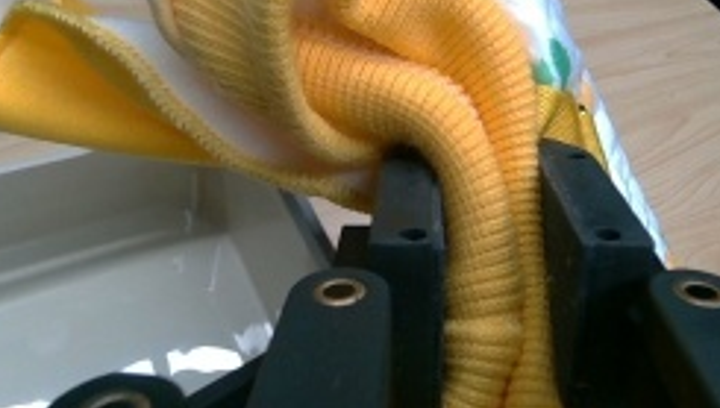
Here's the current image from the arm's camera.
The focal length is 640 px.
Q1. Who's closer to the camera, the spot at <95, 180> or the spot at <527, 195>?
A1. the spot at <527, 195>

Q2. I'd like to know how much farther the spot at <66, 356> is than the spot at <539, 124> from where the camera is. Answer in cm.
A2. 18.5 centimeters

Q3. From this vantage point, how far off is the spot at <695, 306> (cm)?
A3. 6.5 centimeters

Q4. What depth would a depth sensor at the camera report for the spot at <307, 121> (cm)?
A4. 9.7 centimeters

Q5. How far is the spot at <307, 121> away from the spot at <539, 124> (cm)?
A5. 3.6 centimeters

Q6. The spot at <595, 403> — depth (cm)?
A6. 8.0 centimeters

Q7. Could you work out the distance between the spot at <695, 306> and the spot at <66, 356> (cm)?
A7. 27.3 centimeters

